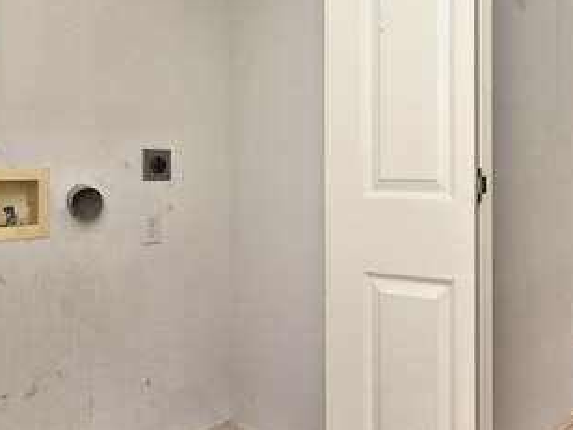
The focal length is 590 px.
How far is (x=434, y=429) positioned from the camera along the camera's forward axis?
1.50m

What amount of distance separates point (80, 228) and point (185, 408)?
2.85ft

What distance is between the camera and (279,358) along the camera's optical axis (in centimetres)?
237

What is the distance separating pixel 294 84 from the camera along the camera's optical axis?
2245 mm

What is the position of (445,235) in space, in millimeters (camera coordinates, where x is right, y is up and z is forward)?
(388, -48, 1433)

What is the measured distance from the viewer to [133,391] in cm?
228

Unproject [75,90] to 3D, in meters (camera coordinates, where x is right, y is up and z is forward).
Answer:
(-0.74, 0.44, 2.07)

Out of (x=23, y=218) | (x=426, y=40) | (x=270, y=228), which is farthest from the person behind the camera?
(x=270, y=228)

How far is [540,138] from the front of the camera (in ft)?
7.37

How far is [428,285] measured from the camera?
1476 mm

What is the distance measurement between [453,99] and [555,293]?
1.36 meters

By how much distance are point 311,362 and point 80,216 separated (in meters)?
0.99

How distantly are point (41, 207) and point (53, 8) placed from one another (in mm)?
675

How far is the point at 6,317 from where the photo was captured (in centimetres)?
196

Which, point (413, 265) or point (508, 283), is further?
point (508, 283)

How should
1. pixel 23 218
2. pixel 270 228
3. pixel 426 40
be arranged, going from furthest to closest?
pixel 270 228 > pixel 23 218 > pixel 426 40

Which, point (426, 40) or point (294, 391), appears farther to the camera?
point (294, 391)

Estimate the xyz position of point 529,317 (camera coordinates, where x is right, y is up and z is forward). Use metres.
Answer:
(0.92, -0.39, 2.25)

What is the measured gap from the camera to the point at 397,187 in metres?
1.51

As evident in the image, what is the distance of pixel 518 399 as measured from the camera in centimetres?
222

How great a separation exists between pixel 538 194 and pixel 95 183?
166cm

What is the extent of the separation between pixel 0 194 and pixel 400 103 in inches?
52.2
